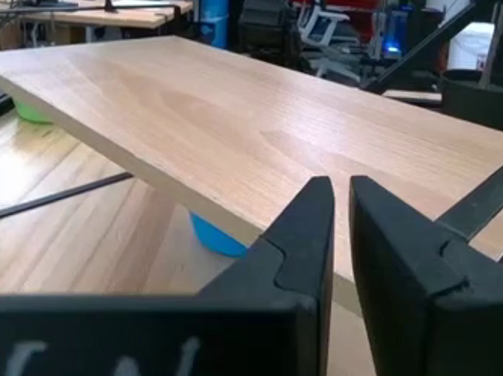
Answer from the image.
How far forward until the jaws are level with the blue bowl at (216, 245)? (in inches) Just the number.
10.9
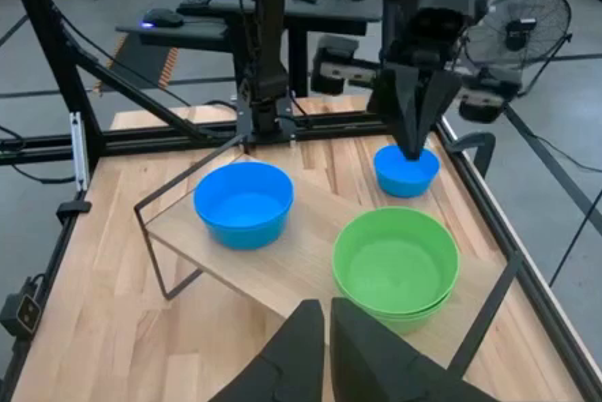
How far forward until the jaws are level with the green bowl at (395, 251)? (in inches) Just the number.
13.7
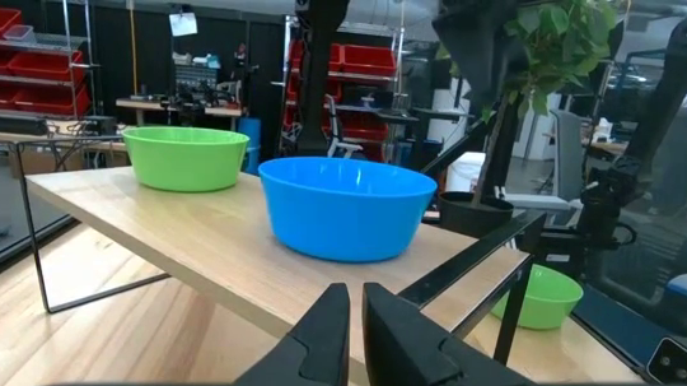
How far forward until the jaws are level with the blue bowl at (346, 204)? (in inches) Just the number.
4.9
